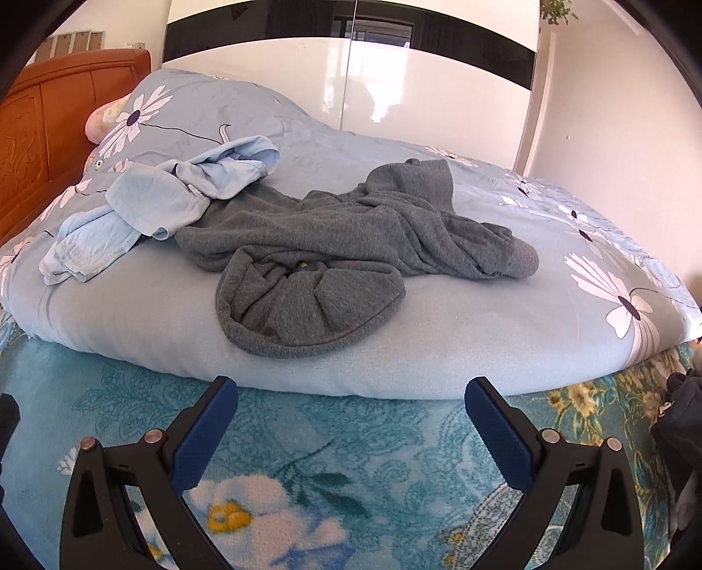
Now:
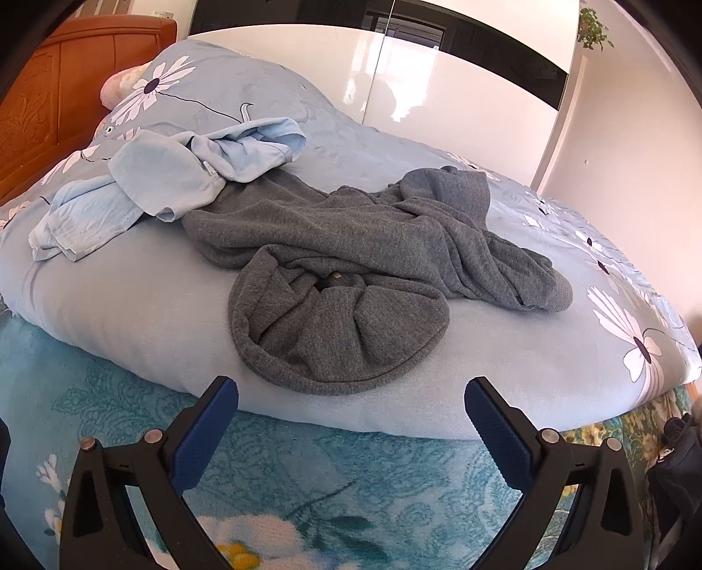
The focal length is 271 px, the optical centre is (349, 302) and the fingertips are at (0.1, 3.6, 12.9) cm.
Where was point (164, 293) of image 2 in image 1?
[159, 295]
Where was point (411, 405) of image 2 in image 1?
[372, 365]
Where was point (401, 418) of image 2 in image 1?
[365, 378]
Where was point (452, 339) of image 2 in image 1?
[409, 307]
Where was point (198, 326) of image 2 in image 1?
[192, 317]
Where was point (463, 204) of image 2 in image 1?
[427, 192]
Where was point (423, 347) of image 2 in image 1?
[377, 313]
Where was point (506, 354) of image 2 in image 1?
[467, 317]
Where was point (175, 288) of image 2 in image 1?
[169, 291]
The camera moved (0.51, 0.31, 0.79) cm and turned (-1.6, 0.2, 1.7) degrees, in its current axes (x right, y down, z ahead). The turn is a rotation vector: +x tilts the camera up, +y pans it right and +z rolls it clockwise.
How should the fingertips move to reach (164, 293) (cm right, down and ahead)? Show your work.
Match in image 1: (159, 295)
Lens distortion: too large to triangulate
Estimated depth ≈ 15.0 cm
Right of the camera ≈ -12.4 cm
Down from the camera ≈ -0.6 cm
Offset = (right, down, depth) - fingertips = (-12.4, -0.6, 15.0) - (0.1, 3.6, 12.9) = (-12.5, -4.2, 2.1) cm
Would the fingertips close on that exact spot? no
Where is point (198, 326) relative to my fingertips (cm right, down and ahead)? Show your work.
Match in image 1: (192, 317)
Lens distortion: too large to triangulate
Estimated depth ≈ 13.7 cm
Right of the camera ≈ -8.7 cm
Down from the camera ≈ 1.4 cm
Offset = (right, down, depth) - fingertips = (-8.7, 1.4, 13.7) - (0.1, 3.6, 12.9) = (-8.8, -2.2, 0.8) cm
Would the fingertips close on that exact spot? no
